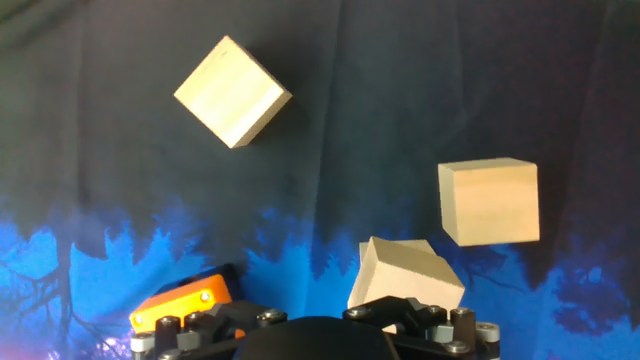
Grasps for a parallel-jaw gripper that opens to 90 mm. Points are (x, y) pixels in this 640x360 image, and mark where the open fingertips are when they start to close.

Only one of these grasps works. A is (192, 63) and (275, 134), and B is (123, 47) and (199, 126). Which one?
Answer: A

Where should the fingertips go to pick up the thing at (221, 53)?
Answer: [[200, 59], [275, 129]]

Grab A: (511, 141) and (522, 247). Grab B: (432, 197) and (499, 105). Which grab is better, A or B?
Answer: A

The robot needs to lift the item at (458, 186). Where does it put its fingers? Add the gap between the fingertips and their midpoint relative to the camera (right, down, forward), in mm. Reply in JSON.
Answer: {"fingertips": [[455, 245], [521, 155]], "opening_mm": 90, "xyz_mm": [135, 21, 371]}

